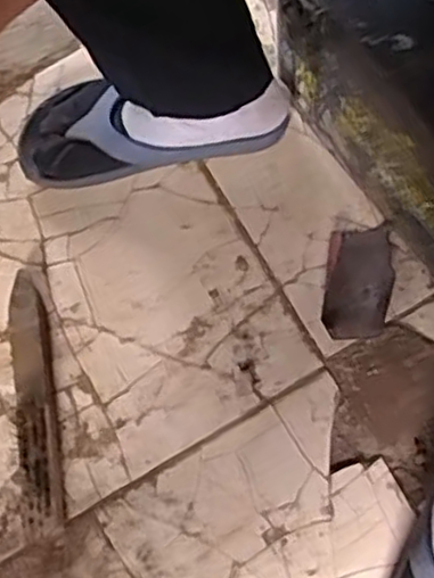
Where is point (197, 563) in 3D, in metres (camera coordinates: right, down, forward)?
(-0.015, 0.230, 0.662)

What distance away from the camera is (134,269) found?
28.50 inches

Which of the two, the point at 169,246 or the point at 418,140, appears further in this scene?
the point at 169,246

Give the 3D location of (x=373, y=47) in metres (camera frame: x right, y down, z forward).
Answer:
(0.105, -0.163, 0.517)

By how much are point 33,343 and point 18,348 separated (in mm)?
13

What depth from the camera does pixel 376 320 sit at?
68.5 cm

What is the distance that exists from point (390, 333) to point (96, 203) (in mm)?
299

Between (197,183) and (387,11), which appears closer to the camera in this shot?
(387,11)

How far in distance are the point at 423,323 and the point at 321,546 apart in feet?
0.69

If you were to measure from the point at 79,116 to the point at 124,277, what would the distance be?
0.490ft

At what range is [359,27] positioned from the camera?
51.8 centimetres

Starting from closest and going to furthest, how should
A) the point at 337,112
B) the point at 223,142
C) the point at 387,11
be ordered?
the point at 387,11, the point at 337,112, the point at 223,142

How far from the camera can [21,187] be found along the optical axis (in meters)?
0.76

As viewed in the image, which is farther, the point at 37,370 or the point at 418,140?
the point at 37,370

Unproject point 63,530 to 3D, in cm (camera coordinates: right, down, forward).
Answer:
(-12.8, 20.4, 67.5)

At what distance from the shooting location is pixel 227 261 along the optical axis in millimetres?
716

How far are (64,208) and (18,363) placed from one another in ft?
0.51

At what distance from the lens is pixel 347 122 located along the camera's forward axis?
63.0 centimetres

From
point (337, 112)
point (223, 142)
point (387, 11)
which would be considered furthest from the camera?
point (223, 142)

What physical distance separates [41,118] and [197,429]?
31.7cm

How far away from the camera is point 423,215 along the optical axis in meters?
0.61

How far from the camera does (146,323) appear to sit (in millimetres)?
713

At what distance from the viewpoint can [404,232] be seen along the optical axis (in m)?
0.68
